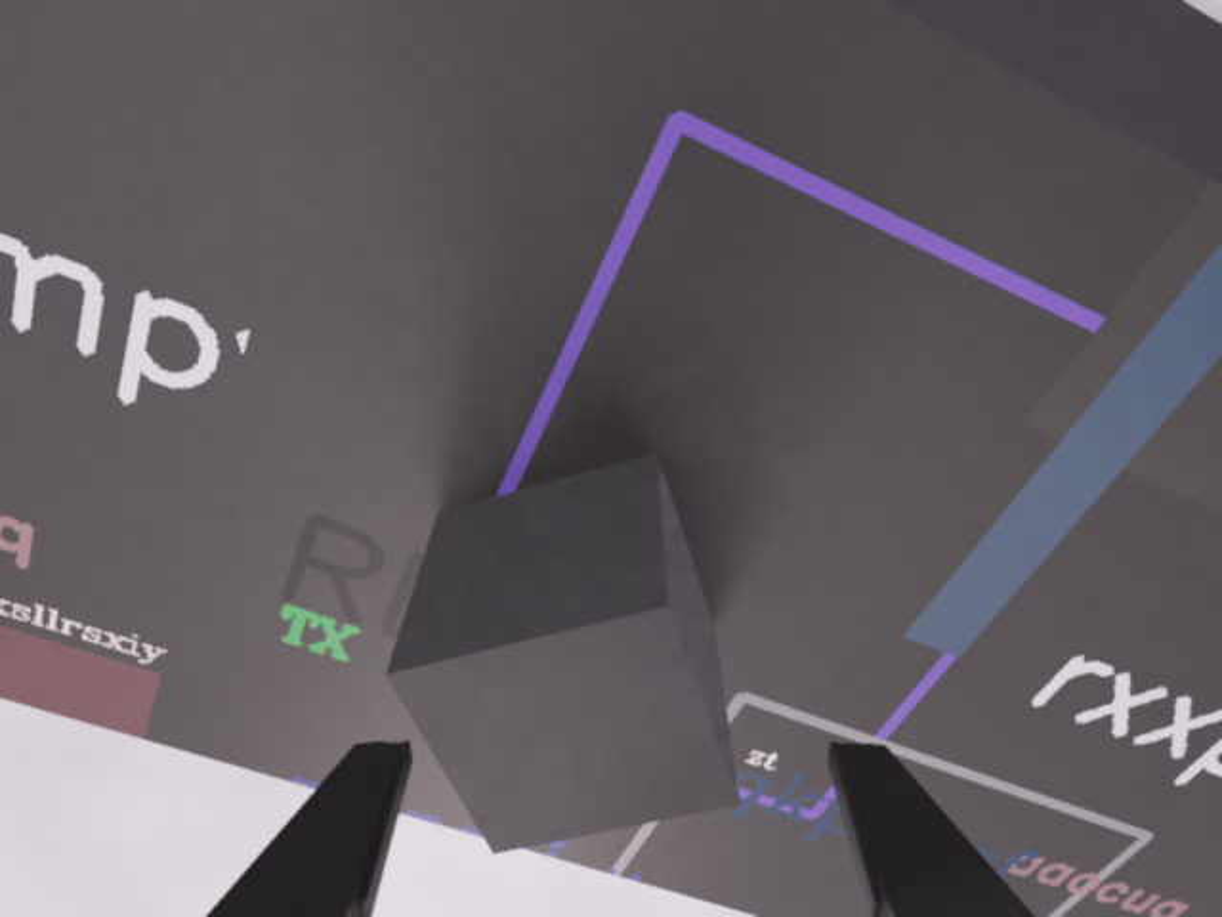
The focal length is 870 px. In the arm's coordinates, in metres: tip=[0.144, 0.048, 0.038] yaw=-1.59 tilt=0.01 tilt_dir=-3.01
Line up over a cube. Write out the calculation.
Cube: at (568, 660)
Where the gripper would land: (619, 687)
Gap right in the picture ≈ -0.009 m
Gap up in the picture ≈ 0.007 m
Picture right, in the arm's axes = (cos(yaw), sin(yaw)) = (cos(-1.59), sin(-1.59)) = (-0.019, -1.000)
Picture up, in the arm's axes = (-sin(yaw), cos(yaw)) = (1.000, -0.019)
Move = gap right * picture right + gap up * picture up = -0.009 * (-0.019, -1.000) + 0.007 * (1.000, -0.019) = (0.007, 0.009) m
Target = tip + move = (0.144, 0.048) + (0.007, 0.009) = (0.151, 0.057) m
Distance to move = sqrt(0.007^2 + 0.009^2) = 0.011 m
Lined up before the move (within 0.02 m)? 0.011 < 0.02, so yes
